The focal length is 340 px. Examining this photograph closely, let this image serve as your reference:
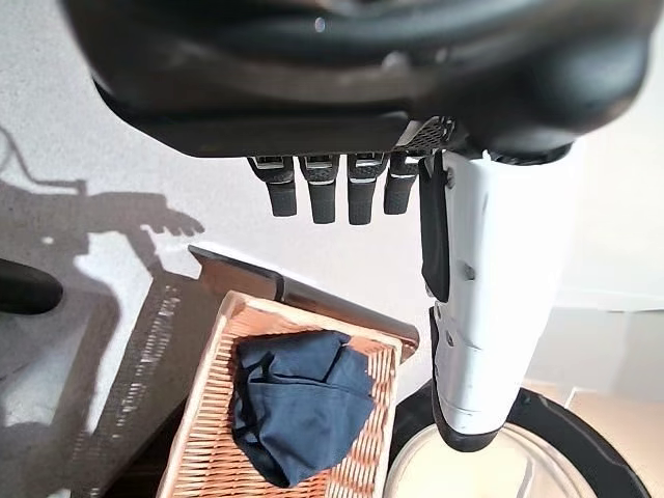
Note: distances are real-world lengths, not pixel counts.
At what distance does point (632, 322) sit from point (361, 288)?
81.5 centimetres

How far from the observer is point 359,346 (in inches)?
14.35

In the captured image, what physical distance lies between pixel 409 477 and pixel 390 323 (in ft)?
0.707

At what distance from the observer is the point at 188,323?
51.6cm

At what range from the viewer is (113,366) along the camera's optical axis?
44.9 centimetres

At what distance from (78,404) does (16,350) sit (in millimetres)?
98

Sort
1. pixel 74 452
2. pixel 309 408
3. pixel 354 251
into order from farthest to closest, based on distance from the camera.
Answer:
pixel 354 251 > pixel 74 452 > pixel 309 408

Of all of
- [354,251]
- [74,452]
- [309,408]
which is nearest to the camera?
[309,408]

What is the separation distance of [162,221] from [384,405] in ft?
1.329

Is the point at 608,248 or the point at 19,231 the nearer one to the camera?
the point at 19,231

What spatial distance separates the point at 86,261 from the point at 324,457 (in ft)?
1.272

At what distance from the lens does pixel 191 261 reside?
528 mm

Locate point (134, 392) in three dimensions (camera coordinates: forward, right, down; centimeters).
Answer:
(46.2, -28.6, 20.7)

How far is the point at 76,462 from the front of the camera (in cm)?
41.5

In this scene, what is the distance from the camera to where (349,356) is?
1.087ft

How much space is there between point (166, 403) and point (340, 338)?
326 millimetres

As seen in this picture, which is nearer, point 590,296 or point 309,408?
point 309,408

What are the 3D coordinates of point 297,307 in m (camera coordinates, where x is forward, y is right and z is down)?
(0.334, -0.044, 0.064)

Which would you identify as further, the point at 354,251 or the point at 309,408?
the point at 354,251

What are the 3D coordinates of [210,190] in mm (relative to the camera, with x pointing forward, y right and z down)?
(557, -218, -88)

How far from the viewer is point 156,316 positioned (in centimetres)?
48.8

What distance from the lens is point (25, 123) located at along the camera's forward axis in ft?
1.340

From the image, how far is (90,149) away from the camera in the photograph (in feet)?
1.483
